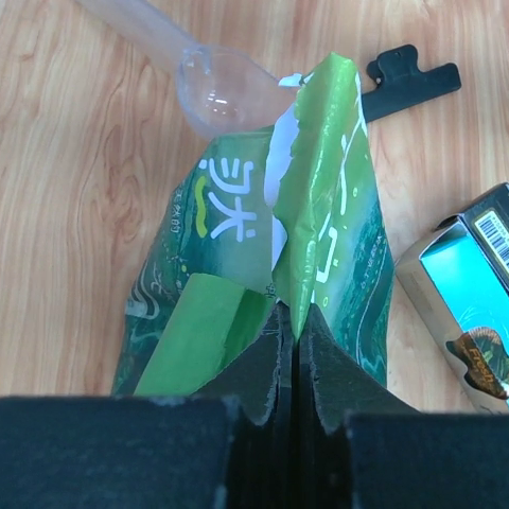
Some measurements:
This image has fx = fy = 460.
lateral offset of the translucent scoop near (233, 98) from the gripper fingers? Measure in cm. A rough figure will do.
Left 5 centimeters
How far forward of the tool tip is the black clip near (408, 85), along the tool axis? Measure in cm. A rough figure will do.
25 centimeters
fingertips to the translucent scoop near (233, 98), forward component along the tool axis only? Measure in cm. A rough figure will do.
21 centimeters
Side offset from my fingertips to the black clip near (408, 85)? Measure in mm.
Right 85 millimeters
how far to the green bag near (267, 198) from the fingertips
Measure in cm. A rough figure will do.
4 centimeters
